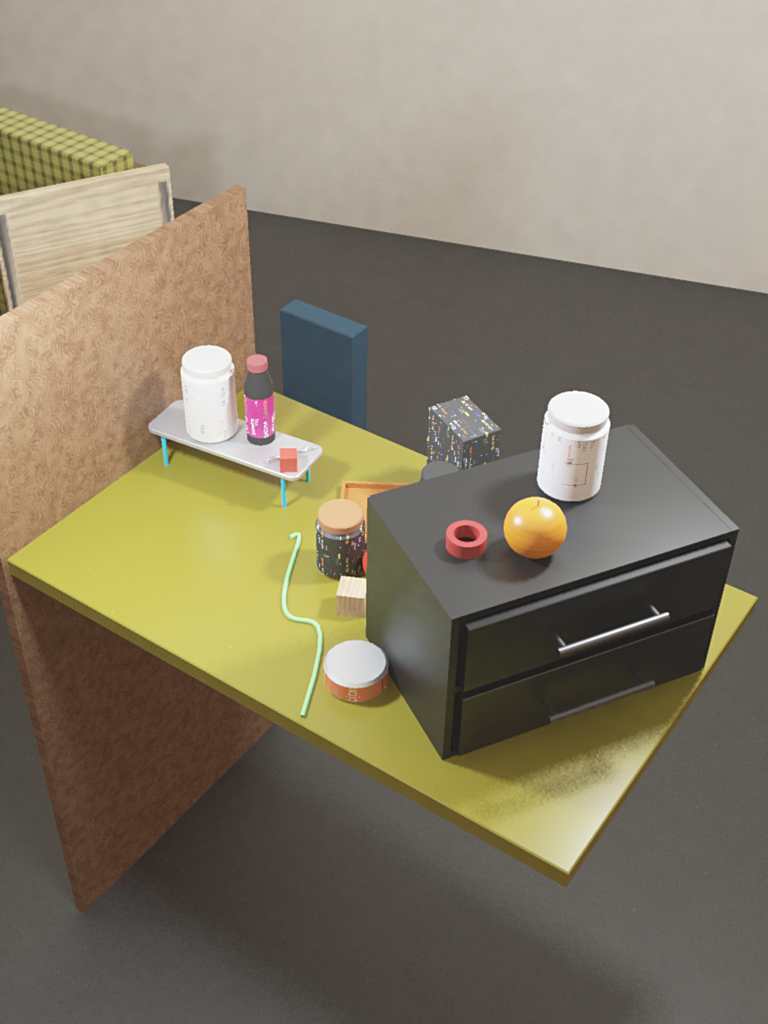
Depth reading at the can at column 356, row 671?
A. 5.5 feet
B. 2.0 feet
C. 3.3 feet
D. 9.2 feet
A. 5.5 feet
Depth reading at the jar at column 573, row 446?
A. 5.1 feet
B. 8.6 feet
A. 5.1 feet
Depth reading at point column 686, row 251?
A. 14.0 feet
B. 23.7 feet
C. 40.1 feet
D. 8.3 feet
A. 14.0 feet
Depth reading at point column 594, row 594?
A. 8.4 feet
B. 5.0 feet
B. 5.0 feet
